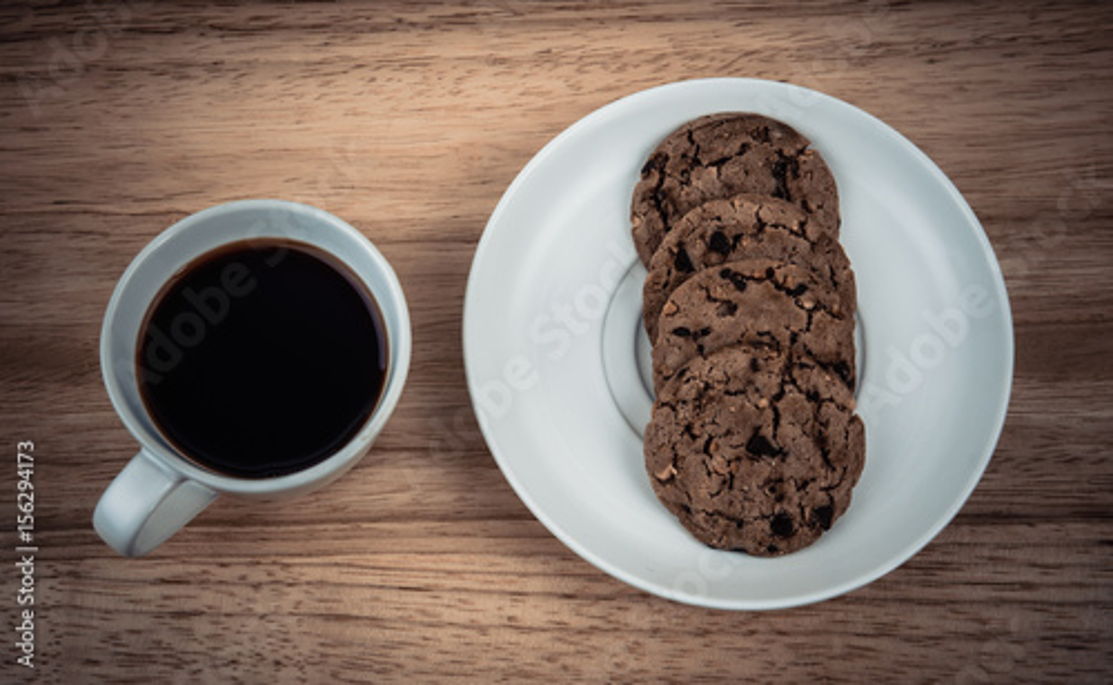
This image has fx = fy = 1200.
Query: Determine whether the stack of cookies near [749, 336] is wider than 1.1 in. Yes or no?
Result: Yes.
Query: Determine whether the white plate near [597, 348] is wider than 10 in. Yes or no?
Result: No.
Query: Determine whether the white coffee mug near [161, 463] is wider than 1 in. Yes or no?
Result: Yes.
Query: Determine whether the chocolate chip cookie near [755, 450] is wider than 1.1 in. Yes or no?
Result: Yes.
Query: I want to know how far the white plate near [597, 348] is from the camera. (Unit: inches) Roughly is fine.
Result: 14 in.
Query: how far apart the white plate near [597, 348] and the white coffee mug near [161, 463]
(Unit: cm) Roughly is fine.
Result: 14 cm.
